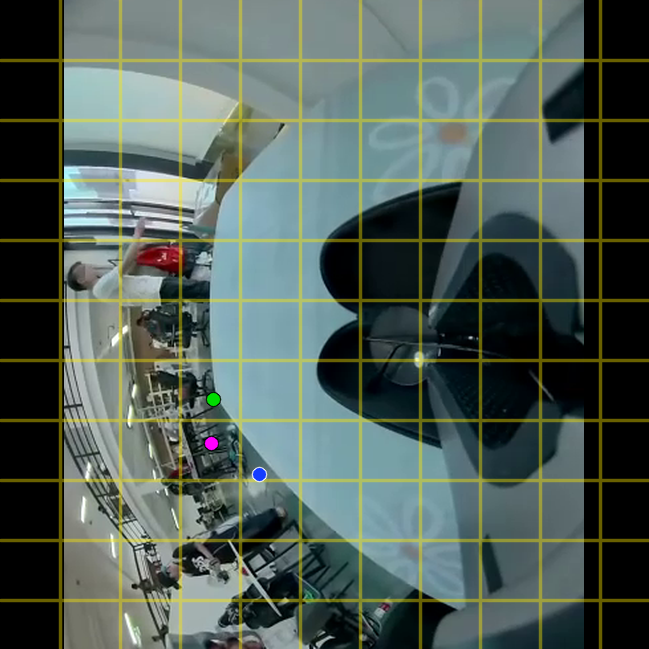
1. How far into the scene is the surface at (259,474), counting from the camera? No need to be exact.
2.0 meters
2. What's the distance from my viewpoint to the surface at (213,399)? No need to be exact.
3.4 meters
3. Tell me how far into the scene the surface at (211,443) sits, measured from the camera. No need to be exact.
2.9 meters
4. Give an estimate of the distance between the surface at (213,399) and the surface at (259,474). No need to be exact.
1.9 meters
